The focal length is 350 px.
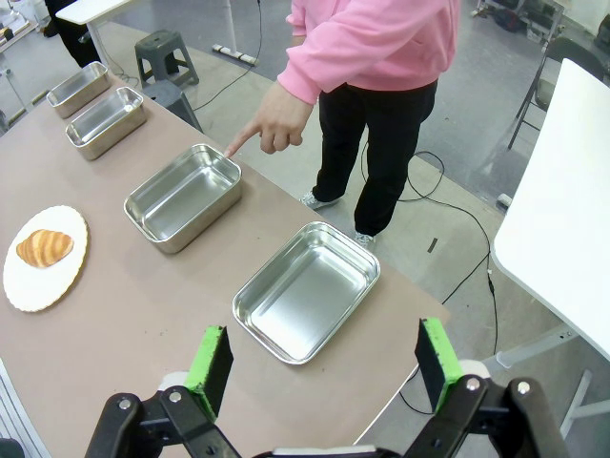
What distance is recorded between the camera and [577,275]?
500 millimetres

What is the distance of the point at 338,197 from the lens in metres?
1.581

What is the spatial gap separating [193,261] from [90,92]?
0.628 m

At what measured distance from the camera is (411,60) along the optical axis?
0.670 meters

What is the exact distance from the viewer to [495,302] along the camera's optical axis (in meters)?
1.378

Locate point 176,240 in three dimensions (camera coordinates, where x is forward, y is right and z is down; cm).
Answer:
(49.4, -19.4, 0.7)

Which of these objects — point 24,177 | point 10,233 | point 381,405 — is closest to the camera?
point 381,405

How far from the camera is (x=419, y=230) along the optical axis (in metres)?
1.577

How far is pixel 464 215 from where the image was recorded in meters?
1.613

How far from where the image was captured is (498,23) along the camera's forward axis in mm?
2881

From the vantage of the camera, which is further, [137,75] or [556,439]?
[137,75]

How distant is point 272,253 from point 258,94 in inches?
75.40

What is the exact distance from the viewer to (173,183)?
0.574m

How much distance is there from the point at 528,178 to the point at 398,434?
3.359 ft

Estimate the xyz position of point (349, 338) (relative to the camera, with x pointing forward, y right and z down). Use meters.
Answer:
(0.453, 0.060, 0.139)

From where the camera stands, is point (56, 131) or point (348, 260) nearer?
point (348, 260)

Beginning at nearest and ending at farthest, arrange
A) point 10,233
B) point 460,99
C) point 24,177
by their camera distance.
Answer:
point 10,233 → point 24,177 → point 460,99

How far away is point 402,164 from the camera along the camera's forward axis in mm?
1094

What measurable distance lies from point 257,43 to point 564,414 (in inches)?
124.48

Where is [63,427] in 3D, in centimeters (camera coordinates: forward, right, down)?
(37.1, -37.0, 29.3)

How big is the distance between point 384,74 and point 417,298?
520mm

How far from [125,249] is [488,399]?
22.48 inches

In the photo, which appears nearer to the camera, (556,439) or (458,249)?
(556,439)
